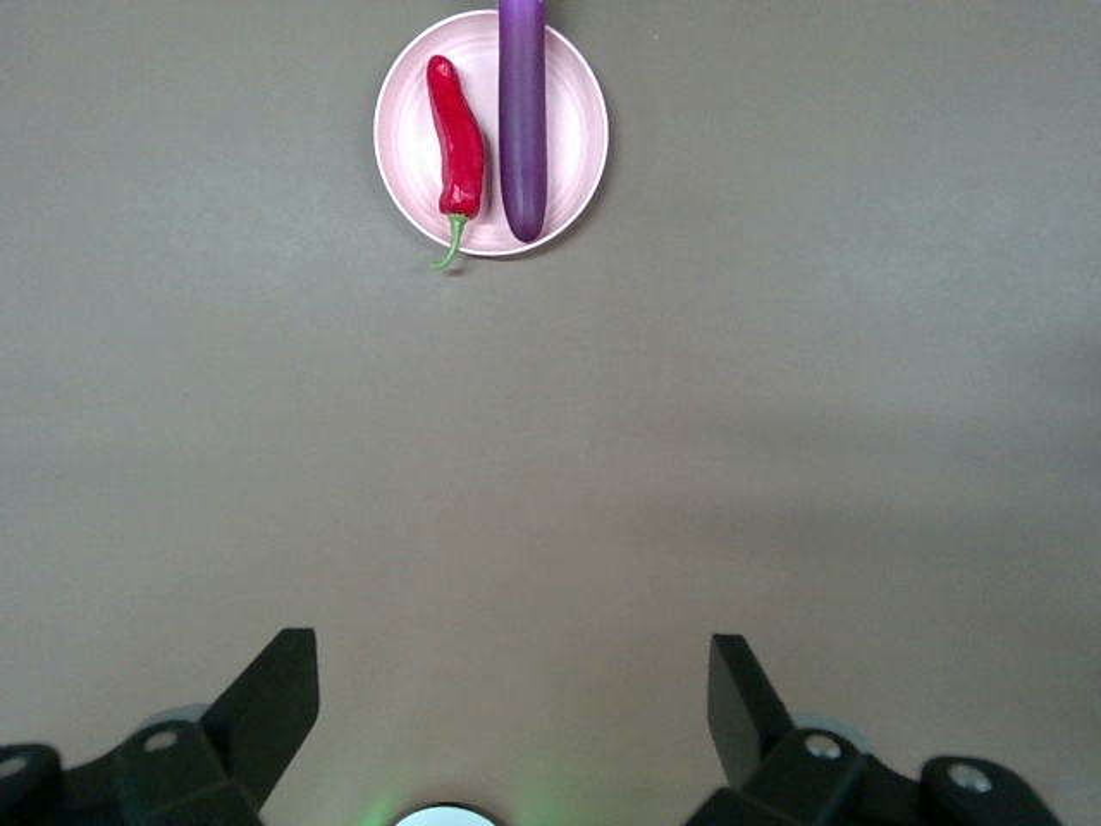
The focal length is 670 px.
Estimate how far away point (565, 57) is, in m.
0.56
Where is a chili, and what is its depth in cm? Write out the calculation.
Location: (456, 128)
Edges: (454, 67), (459, 241)
Apparent span = √((459 − 454)² + (241 − 67)²) = 174 px
Actual span ≈ 14.1 cm
Depth = focal length × actual span ÷ apparent span = 670 × 14.1 ÷ 174 = 54.3 cm
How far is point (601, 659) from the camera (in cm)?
65.7
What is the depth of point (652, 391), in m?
0.62
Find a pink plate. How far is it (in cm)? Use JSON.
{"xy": [406, 147], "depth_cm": 57.6}
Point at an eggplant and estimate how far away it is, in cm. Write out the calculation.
Location: (522, 81)
Edges: (499, 121), (546, 121)
Apparent span = 546 − 499 = 47 px
Actual span ≈ 3.8 cm
Depth = focal length × actual span ÷ apparent span = 670 × 3.8 ÷ 47 = 54.2 cm
